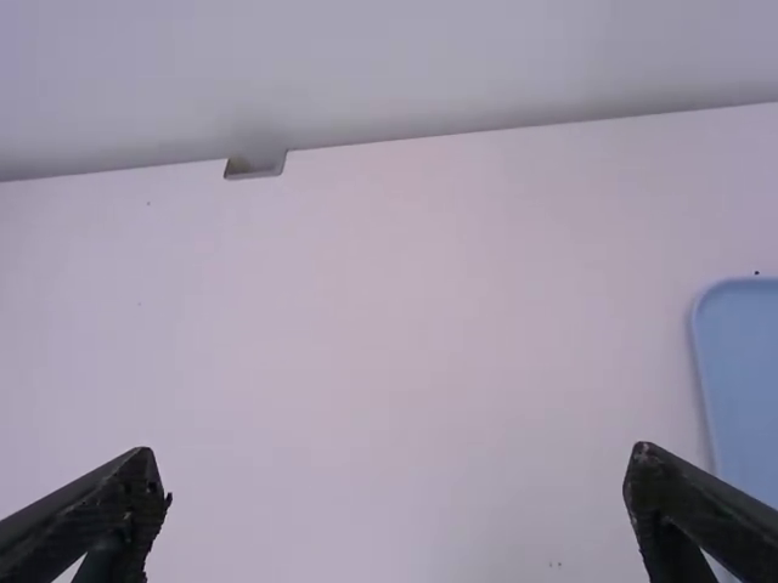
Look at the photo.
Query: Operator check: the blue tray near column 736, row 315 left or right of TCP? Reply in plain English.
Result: Looks like right.
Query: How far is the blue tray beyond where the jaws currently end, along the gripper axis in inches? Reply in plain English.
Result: Approximately 8.1 inches.
